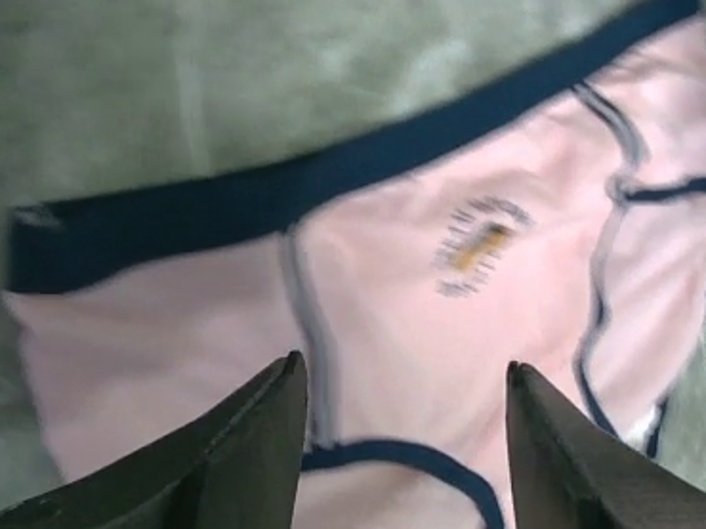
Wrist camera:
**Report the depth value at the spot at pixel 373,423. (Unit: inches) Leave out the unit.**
9.1

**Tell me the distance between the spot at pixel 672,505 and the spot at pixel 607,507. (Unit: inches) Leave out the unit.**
0.3

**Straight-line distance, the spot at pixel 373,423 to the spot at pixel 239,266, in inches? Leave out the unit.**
2.7

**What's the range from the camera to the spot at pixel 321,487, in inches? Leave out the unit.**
8.9

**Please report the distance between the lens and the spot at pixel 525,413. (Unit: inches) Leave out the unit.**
4.5

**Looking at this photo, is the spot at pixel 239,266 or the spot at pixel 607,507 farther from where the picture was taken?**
spot at pixel 239,266

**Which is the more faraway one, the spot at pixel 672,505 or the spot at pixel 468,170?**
spot at pixel 468,170

